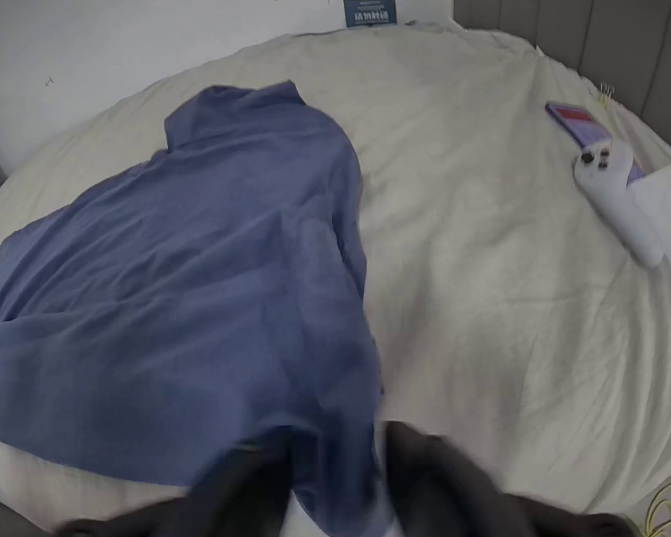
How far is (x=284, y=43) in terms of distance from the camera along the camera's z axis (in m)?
0.688

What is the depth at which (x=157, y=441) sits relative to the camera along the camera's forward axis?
0.564ft

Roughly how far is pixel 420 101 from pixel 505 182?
0.525ft

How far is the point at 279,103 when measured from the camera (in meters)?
0.319

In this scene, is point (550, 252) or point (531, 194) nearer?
point (550, 252)

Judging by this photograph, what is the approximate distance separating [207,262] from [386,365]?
0.146 meters

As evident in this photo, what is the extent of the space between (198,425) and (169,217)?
7.25 inches

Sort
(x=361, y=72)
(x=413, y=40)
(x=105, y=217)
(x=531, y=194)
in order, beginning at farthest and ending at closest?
(x=413, y=40)
(x=361, y=72)
(x=105, y=217)
(x=531, y=194)

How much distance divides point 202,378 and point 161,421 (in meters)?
0.051

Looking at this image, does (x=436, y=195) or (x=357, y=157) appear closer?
(x=436, y=195)

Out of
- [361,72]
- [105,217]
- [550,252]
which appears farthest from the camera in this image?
[361,72]

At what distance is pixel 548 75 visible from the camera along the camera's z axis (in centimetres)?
33.8

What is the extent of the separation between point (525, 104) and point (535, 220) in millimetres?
220

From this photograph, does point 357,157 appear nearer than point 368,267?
No

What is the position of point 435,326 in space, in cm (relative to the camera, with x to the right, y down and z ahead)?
(5.8, 3.3, 16.4)

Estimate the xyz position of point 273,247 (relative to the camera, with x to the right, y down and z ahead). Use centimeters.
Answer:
(-4.4, -1.5, 20.7)

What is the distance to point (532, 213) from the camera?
0.202m

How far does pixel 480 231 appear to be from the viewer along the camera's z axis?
0.647 ft

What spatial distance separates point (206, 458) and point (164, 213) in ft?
0.716

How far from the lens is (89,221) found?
0.280 meters

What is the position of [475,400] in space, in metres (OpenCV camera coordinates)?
(0.076, 0.070, 0.137)

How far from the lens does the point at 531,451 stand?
11.5cm

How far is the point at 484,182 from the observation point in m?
0.226
